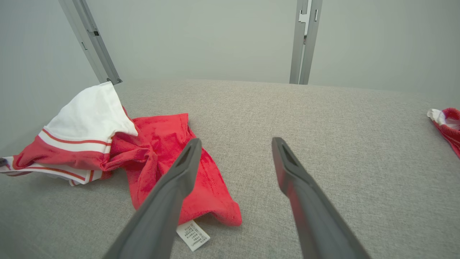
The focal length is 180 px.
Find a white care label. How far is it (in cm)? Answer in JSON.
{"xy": [189, 230], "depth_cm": 18.8}
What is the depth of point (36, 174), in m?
0.280
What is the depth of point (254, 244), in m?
0.171
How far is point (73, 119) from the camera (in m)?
0.255
